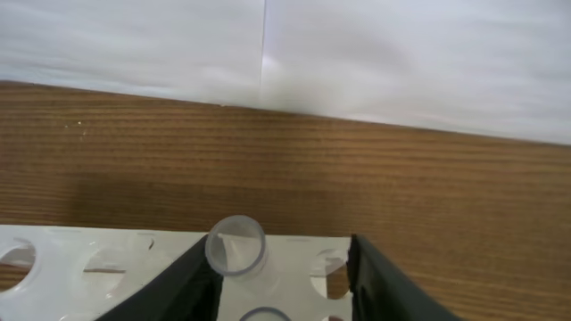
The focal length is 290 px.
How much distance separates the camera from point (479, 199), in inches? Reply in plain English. From the lens, point (479, 199) is about 9.8 inches away.
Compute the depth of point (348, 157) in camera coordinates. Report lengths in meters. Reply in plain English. The estimated depth of point (348, 157) from the camera is 0.256 meters.
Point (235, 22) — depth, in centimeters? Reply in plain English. The camera sees point (235, 22) at a depth of 20.0 centimeters.
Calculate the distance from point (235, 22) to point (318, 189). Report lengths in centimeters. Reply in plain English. The Euclidean distance from point (235, 22) to point (318, 189) measures 13.8 centimeters.
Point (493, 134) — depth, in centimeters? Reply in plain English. Looking through the camera, point (493, 134) is about 28.3 centimeters away.
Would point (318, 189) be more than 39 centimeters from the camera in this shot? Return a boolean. False
